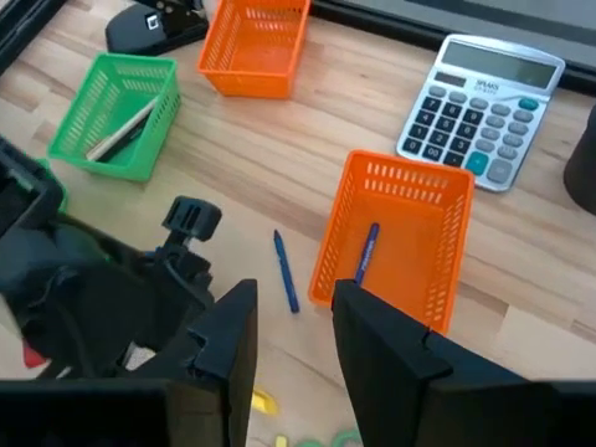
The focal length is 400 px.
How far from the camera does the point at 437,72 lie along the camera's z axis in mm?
452

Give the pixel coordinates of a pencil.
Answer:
(122, 124)

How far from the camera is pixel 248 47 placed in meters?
0.532

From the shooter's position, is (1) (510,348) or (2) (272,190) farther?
(2) (272,190)

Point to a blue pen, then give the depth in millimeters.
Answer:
(366, 253), 403 millimeters

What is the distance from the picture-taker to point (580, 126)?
0.442 m

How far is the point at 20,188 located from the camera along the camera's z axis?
222 millimetres

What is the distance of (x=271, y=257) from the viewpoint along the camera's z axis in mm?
420

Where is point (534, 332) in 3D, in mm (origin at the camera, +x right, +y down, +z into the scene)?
(206, 96, 370)

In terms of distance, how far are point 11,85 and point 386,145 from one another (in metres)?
0.548

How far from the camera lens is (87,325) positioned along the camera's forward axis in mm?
197

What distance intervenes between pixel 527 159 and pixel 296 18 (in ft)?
1.070

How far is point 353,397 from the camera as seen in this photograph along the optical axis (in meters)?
0.091

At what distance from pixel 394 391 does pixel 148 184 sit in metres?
0.450

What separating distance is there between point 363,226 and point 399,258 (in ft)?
0.157

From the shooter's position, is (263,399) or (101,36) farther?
(101,36)

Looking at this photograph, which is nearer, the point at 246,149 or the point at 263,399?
the point at 263,399

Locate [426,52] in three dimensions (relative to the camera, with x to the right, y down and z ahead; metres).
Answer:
(0.153, -0.205, 0.499)

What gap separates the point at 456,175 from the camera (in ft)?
1.236
